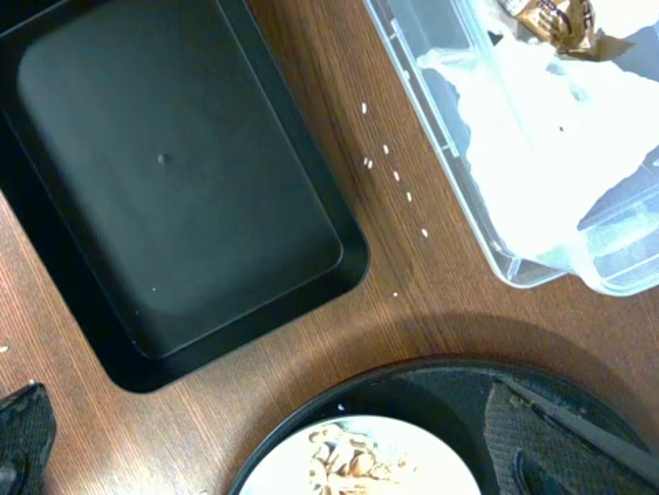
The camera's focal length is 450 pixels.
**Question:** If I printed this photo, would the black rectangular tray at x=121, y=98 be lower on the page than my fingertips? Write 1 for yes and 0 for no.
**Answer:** 0.

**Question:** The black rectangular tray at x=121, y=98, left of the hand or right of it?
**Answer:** Going by the photo, left.

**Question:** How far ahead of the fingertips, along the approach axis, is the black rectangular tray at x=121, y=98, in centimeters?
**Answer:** 25.2 cm along the approach axis.

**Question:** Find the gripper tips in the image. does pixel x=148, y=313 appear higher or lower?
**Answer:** In the image, pixel x=148, y=313 appears higher than the gripper tips.

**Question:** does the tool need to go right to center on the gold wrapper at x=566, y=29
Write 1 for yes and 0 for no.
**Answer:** 1

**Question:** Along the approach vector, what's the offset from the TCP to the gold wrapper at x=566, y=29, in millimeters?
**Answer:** Around 255 mm to go.

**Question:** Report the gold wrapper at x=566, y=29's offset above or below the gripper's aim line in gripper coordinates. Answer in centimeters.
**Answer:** In the gripper frame, the vertical correction needed to align with the gold wrapper at x=566, y=29 is 7.4 cm up.

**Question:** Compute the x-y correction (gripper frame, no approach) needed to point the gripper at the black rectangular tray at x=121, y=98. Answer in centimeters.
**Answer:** Move the gripper 10.5 cm to the left and 3.1 cm up.

